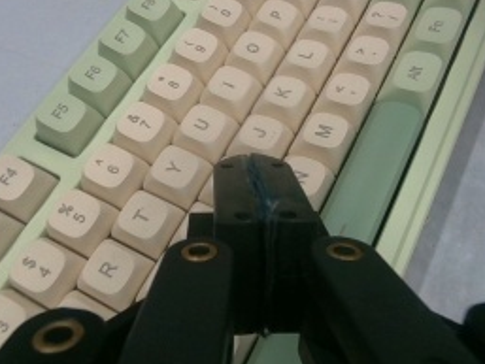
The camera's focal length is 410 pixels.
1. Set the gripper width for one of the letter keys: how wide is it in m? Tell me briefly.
Maybe 0.016 m.
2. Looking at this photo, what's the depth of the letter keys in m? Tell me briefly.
0.137 m.
